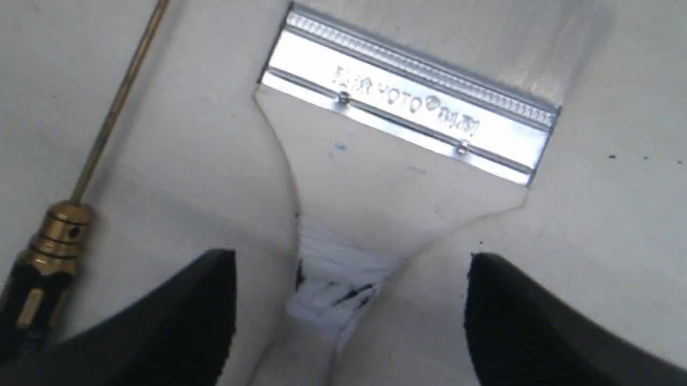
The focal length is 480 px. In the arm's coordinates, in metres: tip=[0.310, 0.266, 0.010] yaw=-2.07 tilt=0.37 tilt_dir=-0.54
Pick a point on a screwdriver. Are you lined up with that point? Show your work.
Screwdriver: at (59, 224)
Going straight down, the gripper lands at: (349, 260)
Error right in the image: about -0.089 m
Error up in the image: about 0.012 m
Image right, in the arm's axes = (cos(yaw), sin(yaw)) = (cos(-2.07), sin(-2.07)) = (-0.479, -0.878)
Image up, in the arm's axes = (-sin(yaw), cos(yaw)) = (0.878, -0.479)
Move = error right * image right + error up * image up = -0.089 * (-0.479, -0.878) + 0.012 * (0.878, -0.479) = (0.053, 0.072) m
Goal = tip + move = (0.310, 0.266) + (0.053, 0.072) = (0.363, 0.338) m
Length of the move = sqrt(0.053^2 + 0.072^2) = 0.089 m
Lined up (within 0.02 m)? 0.089 >= 0.02, so no
